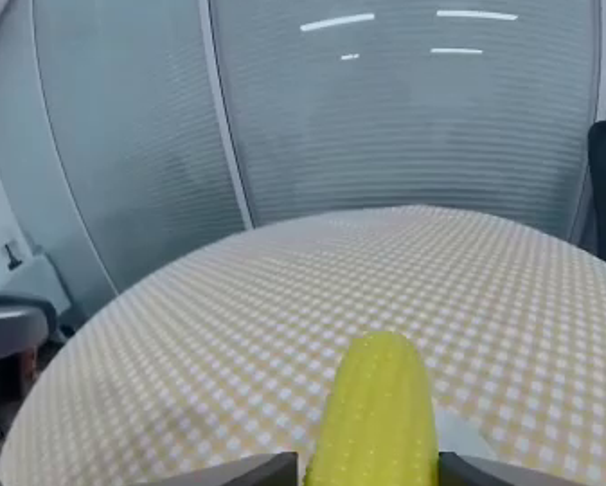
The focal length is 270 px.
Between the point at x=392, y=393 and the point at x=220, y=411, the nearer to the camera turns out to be the point at x=392, y=393.
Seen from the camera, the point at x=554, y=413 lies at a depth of 0.127 m.
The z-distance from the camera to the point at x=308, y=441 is 0.171 m.
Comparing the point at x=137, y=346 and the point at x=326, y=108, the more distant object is the point at x=326, y=108.
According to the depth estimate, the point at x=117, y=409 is 0.249 m from the camera.
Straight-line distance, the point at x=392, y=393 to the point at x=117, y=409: 0.314 m.
